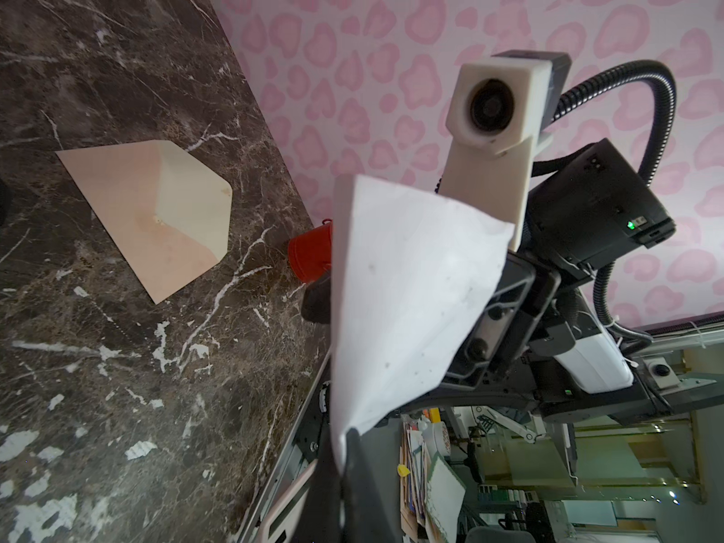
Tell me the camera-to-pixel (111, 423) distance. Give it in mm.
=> 251 millimeters
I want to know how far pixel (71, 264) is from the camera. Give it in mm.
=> 254 millimeters
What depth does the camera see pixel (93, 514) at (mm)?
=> 226 millimeters
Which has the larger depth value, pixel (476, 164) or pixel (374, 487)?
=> pixel (476, 164)
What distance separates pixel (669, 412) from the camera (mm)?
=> 520 millimeters
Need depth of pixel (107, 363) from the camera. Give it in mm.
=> 260 millimeters
